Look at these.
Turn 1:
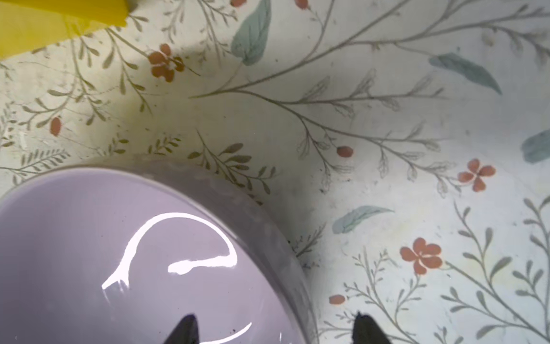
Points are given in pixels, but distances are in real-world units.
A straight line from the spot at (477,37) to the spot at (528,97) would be 3 cm long.
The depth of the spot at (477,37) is 14 cm.
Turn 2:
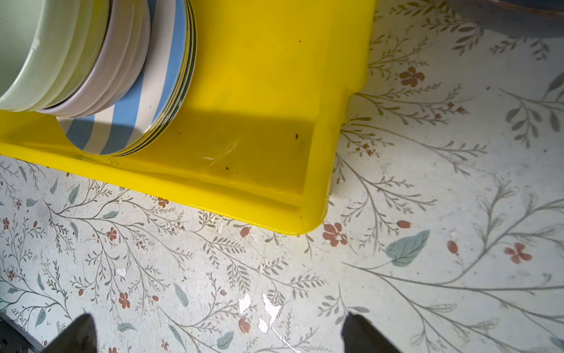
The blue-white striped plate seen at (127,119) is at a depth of 26 cm.
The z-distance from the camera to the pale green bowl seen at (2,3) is 20 cm.
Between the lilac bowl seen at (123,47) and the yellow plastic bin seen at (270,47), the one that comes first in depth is the lilac bowl.
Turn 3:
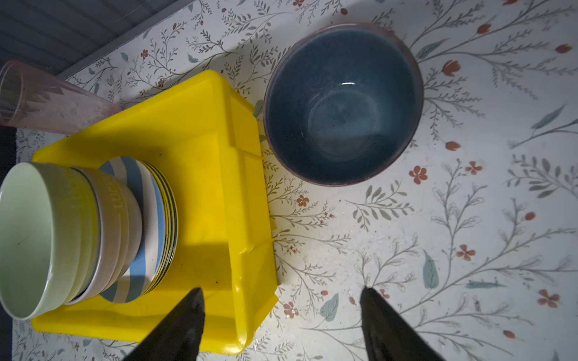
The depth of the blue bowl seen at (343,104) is 25 cm.
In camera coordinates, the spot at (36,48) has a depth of 45 cm.
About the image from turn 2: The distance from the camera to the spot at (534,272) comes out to 22 cm.
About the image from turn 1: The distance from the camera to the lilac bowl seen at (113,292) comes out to 19 cm.
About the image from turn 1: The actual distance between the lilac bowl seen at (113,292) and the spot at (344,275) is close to 13 cm.
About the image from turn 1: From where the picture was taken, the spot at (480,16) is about 14 cm away.
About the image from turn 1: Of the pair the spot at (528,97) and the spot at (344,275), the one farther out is the spot at (344,275).
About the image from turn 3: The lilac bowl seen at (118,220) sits 25 cm from the camera.
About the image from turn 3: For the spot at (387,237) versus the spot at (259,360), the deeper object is the spot at (259,360).
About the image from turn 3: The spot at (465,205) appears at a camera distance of 21 cm.
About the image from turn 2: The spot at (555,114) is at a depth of 22 cm.
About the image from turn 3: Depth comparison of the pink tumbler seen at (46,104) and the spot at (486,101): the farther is the pink tumbler seen at (46,104).
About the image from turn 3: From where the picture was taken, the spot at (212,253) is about 31 cm away.
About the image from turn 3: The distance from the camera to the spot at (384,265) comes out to 23 cm.
